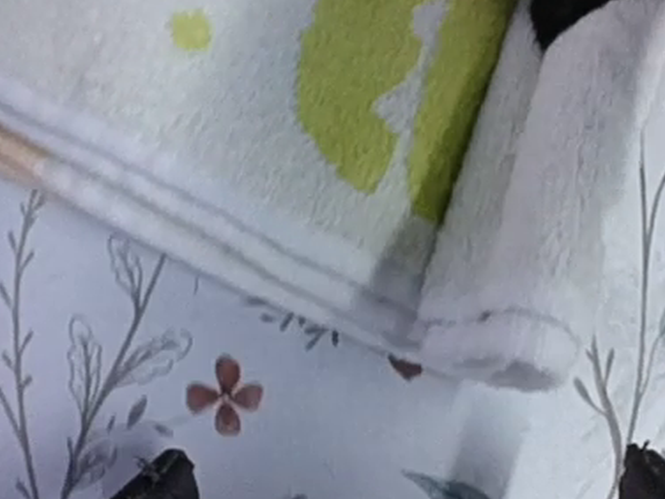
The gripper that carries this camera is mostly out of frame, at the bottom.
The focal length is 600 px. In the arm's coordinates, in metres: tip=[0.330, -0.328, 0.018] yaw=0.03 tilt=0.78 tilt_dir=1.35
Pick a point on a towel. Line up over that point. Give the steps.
Towel: at (207, 2)
Going straight down, the gripper lands at: (390, 470)
Gap right in the picture: about -0.042 m
Gap up in the picture: about 0.091 m
Picture right, in the arm's axes = (cos(yaw), sin(yaw)) = (cos(0.03), sin(0.03)) = (1.000, 0.030)
Picture up, in the arm's axes = (-sin(yaw), cos(yaw)) = (-0.030, 1.000)
Move = gap right * picture right + gap up * picture up = -0.042 * (1.000, 0.030) + 0.091 * (-0.030, 1.000) = (-0.045, 0.090) m
Goal = tip + move = (0.330, -0.328) + (-0.045, 0.090) = (0.285, -0.238) m
Length of the move = sqrt((-0.045)^2 + 0.090^2) = 0.101 m
Lined up to begin with (within 0.02 m)? 0.101 >= 0.02, so no
